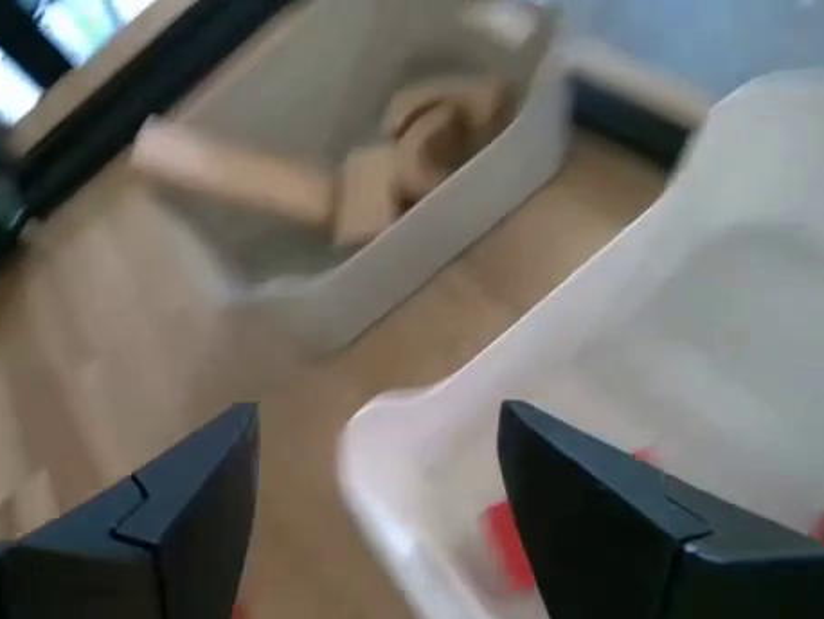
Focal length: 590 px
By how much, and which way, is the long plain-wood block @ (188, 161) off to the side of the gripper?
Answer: Left 3.5 inches.
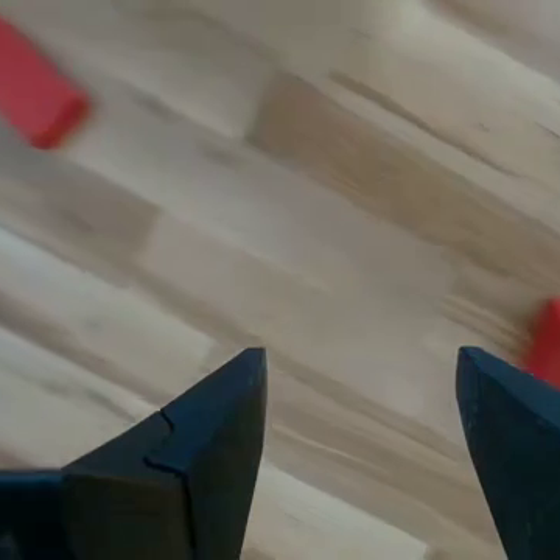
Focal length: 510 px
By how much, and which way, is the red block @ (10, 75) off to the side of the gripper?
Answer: Left 5.8 inches.
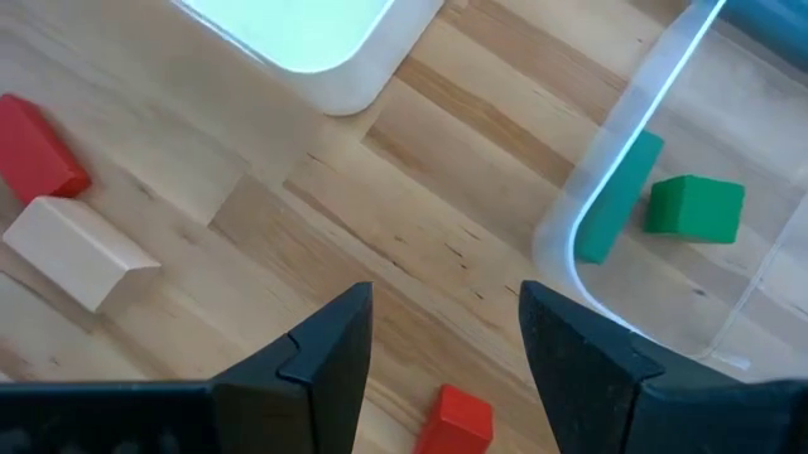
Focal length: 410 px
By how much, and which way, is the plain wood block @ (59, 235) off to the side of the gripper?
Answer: Left 7.5 inches.
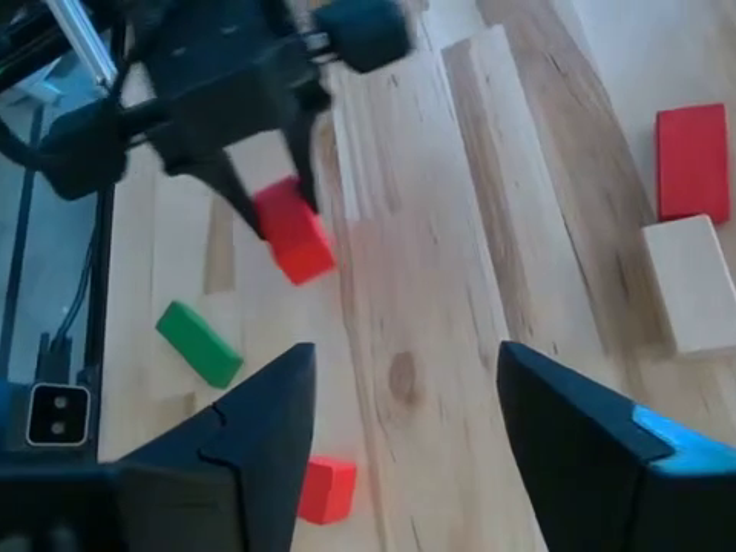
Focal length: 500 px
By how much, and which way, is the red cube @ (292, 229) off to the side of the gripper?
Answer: Left 2.1 inches.
